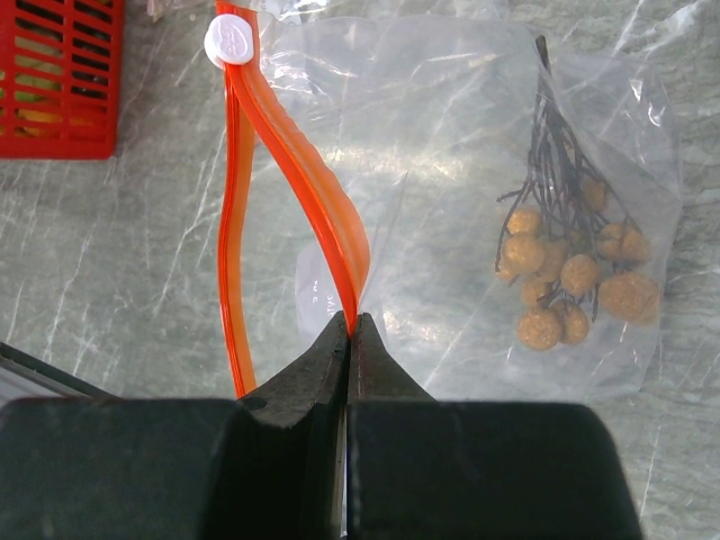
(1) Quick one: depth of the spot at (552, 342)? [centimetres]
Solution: 32.7
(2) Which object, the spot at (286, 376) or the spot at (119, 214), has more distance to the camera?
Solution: spot at (119, 214)
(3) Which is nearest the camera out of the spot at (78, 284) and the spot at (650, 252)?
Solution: spot at (650, 252)
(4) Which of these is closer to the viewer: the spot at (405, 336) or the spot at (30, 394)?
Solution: spot at (405, 336)
